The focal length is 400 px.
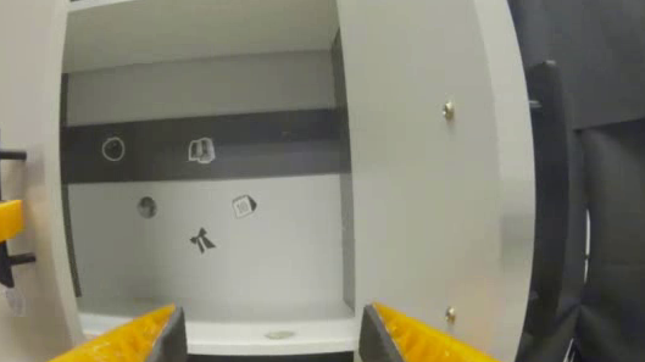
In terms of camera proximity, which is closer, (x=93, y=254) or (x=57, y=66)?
(x=57, y=66)

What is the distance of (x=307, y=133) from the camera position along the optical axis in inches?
23.04

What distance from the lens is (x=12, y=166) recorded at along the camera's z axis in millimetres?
211

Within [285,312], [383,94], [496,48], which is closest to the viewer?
[496,48]

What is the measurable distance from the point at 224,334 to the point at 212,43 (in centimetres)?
43.6

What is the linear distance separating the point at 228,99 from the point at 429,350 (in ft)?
1.757

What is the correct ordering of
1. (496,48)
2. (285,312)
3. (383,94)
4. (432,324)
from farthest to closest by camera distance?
(285,312), (383,94), (432,324), (496,48)

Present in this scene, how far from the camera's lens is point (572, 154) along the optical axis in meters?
0.838

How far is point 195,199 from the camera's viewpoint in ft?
1.921

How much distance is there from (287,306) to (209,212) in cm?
20.6

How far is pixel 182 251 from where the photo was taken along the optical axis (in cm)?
59.0

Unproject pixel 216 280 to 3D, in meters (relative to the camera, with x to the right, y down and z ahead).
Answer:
(-0.166, 0.185, 0.593)

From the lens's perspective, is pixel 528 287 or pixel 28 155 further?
pixel 28 155

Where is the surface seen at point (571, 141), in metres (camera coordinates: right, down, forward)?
(0.634, -0.099, 0.840)

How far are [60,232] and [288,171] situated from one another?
1.321ft

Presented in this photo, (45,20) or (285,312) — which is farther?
(285,312)

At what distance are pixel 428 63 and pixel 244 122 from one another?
0.450m

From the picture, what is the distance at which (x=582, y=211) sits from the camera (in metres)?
0.839

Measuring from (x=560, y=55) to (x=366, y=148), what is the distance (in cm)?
89.3

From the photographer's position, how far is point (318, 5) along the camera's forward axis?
400mm

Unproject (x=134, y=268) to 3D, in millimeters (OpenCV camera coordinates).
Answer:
(-311, 173, 588)

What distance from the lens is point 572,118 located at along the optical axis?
2.759ft

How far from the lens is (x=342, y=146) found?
1.928 feet
